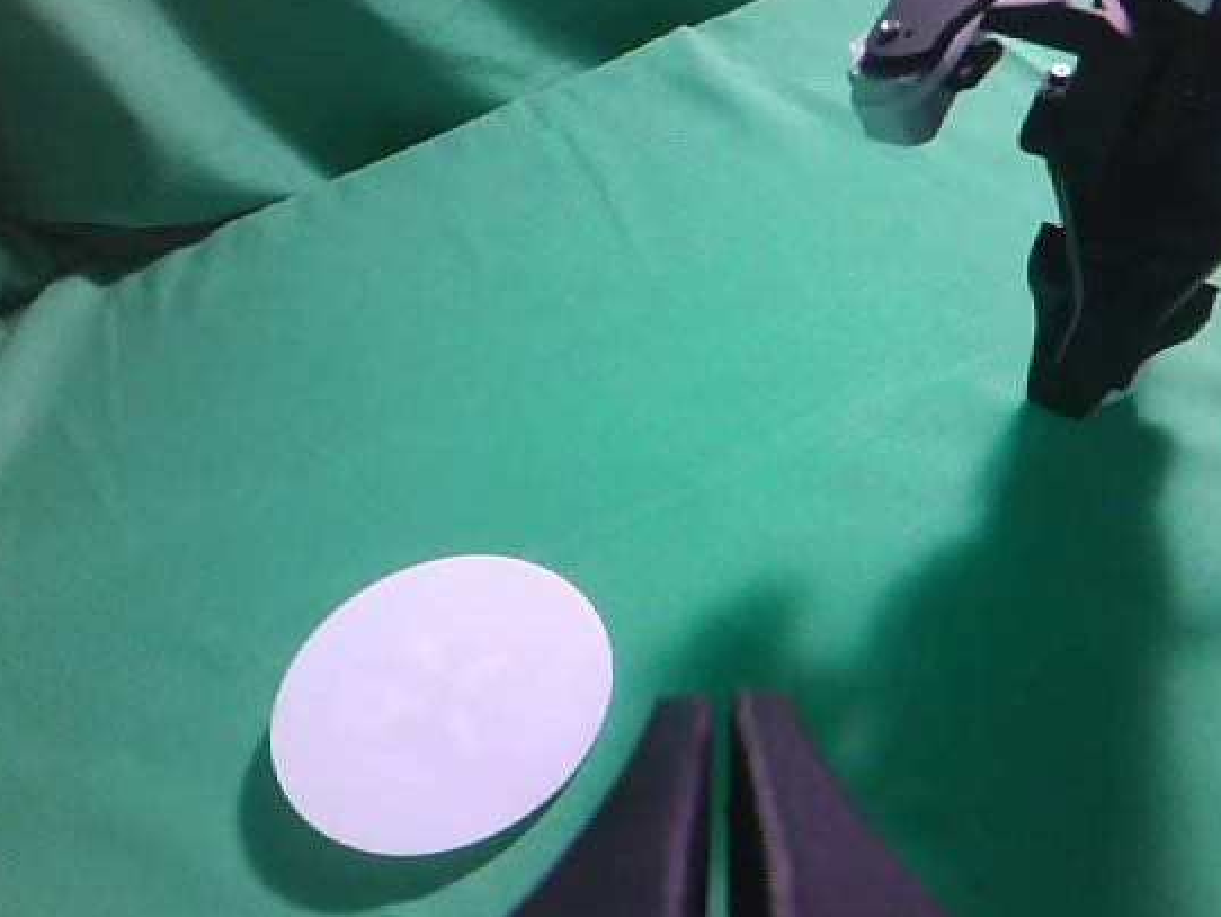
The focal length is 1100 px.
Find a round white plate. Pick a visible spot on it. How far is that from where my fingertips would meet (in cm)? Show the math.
Where the fingertips would meet: pixel (726, 779), depth ≈ 12.0 cm
Round white plate: pixel (440, 701), depth ≈ 38.3 cm
Ahead = object depth - fingertip depth = 38.3 - 12.0 = 26.3 cm
Right of the fingertips ≈ -9.4 cm
Down from the fingertips ≈ 4.2 cm
Total distance = sqrt(ahead^2 + right^2 + down^2) = sqrt(26.3^2 + (-9.4)^2 + 4.2^2) = 28.2 cm
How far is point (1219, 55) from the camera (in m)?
0.258
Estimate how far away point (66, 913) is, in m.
0.374
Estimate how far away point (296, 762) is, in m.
0.373
